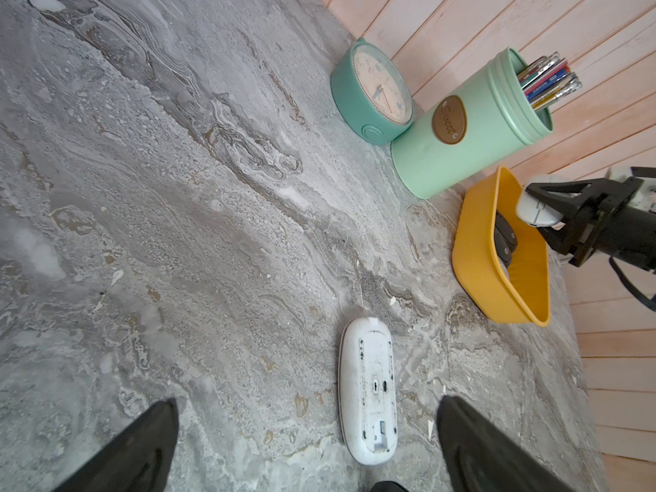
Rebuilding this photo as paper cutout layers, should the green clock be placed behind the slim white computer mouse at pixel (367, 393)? yes
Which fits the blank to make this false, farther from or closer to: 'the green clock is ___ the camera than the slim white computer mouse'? closer to
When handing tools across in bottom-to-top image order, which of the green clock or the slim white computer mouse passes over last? the green clock
